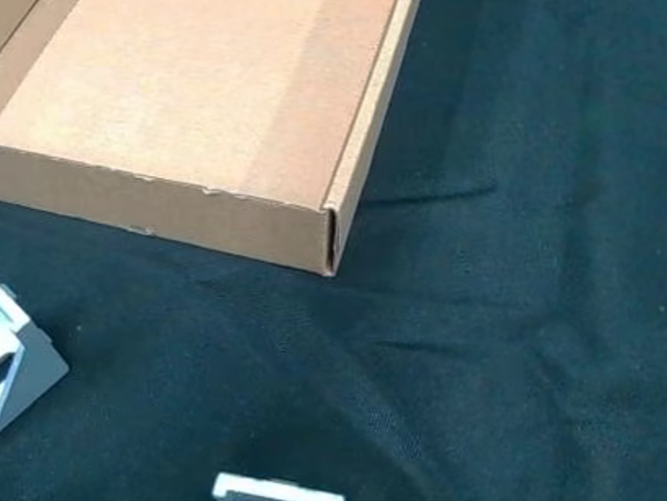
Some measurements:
[request] What's the camera's distance to pixel <54, 168>?
a) 69.1 centimetres
b) 23.3 centimetres
c) 40.1 centimetres
[reply] b)
[request] Work out how far pixel <356, 56> is from the camera's viewpoint.
a) 21.5 centimetres
b) 32.1 centimetres
[reply] b)
[request] depth from camera for pixel <437, 221>
a) 16.0 centimetres
b) 26.8 centimetres
[reply] b)
[request] Estimate the distance between the camera and pixel <230, 133>.
a) 54.4 centimetres
b) 28.8 centimetres
[reply] b)
[request] Estimate depth: pixel <411, 281>.
a) 15.1 centimetres
b) 9.0 centimetres
c) 42.1 centimetres
d) 25.2 centimetres
[reply] d)
[request] Pixel <110, 265>: more than 40 centimetres from the lens or not?
a) No
b) Yes
[reply] a)
[request] What's the camera's distance to pixel <310, 149>?
a) 28.5 centimetres
b) 42.0 centimetres
[reply] a)
